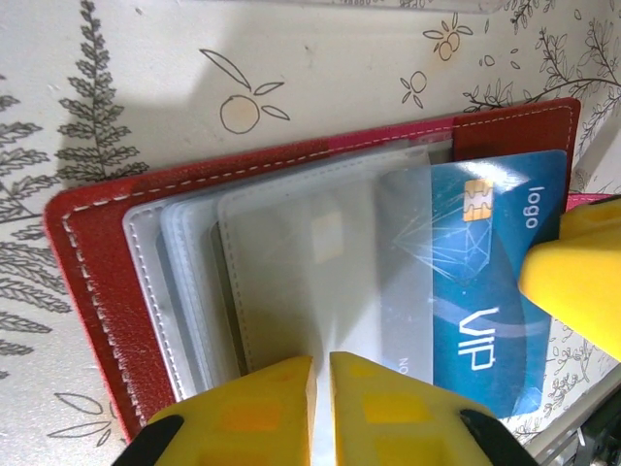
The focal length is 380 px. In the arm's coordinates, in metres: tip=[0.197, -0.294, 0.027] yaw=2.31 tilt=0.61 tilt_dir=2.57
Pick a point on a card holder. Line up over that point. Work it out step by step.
Card holder: at (93, 253)
Spot straight below the gripper: (293, 345)
Offset right in the picture: about -0.042 m
Offset up in the picture: about 0.037 m
Picture right, in the arm's axes = (cos(yaw), sin(yaw)) = (cos(2.31), sin(2.31)) = (-0.674, 0.739)
Picture up, in the arm's axes = (-sin(yaw), cos(yaw)) = (-0.739, -0.674)
Move = offset right * picture right + offset up * picture up = -0.042 * (-0.674, 0.739) + 0.037 * (-0.739, -0.674) = (0.001, -0.056) m
Goal = tip + move = (0.197, -0.294) + (0.001, -0.056) = (0.198, -0.350) m
Distance to move = sqrt(0.001^2 + (-0.056)^2) = 0.056 m
Lined up already (within 0.02 m)? 0.056 >= 0.02, so no
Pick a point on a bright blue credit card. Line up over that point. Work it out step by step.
Bright blue credit card: at (490, 291)
Spot straight below the gripper: (293, 345)
Offset right in the picture: about 0.053 m
Offset up in the picture: about 0.010 m
Picture right, in the arm's axes = (cos(yaw), sin(yaw)) = (cos(2.31), sin(2.31)) = (-0.674, 0.739)
Picture up, in the arm's axes = (-sin(yaw), cos(yaw)) = (-0.739, -0.674)
Move = offset right * picture right + offset up * picture up = 0.053 * (-0.674, 0.739) + 0.010 * (-0.739, -0.674) = (-0.043, 0.032) m
Goal = tip + move = (0.197, -0.294) + (-0.043, 0.032) = (0.154, -0.262) m
Distance to move = sqrt((-0.043)^2 + 0.032^2) = 0.054 m
Lined up already (within 0.02 m)? 0.054 >= 0.02, so no
